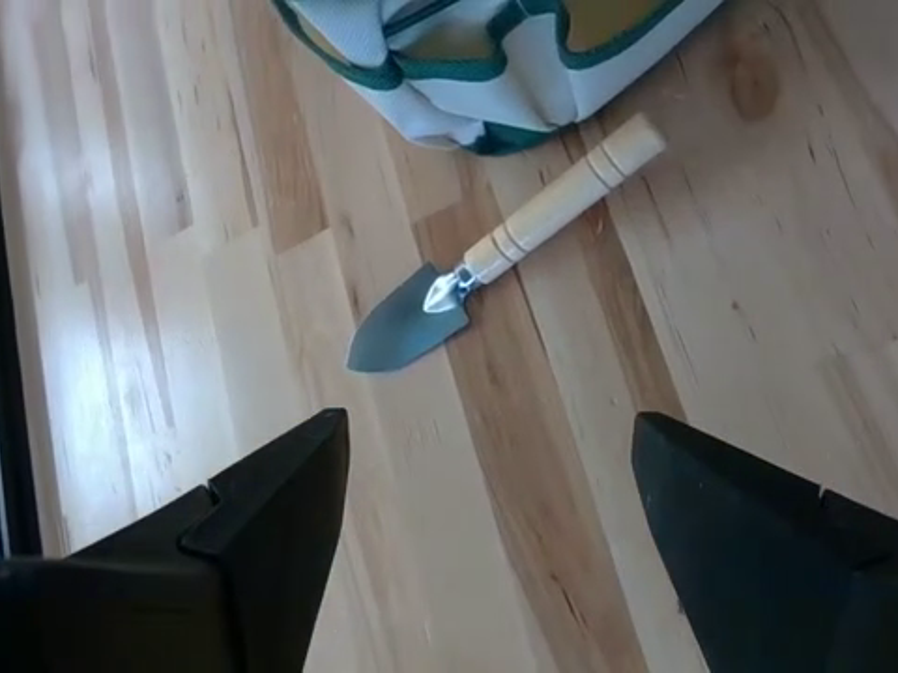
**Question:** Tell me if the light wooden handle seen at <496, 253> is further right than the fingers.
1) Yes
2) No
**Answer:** 1)

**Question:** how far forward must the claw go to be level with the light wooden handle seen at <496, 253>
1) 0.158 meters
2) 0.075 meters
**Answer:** 1)

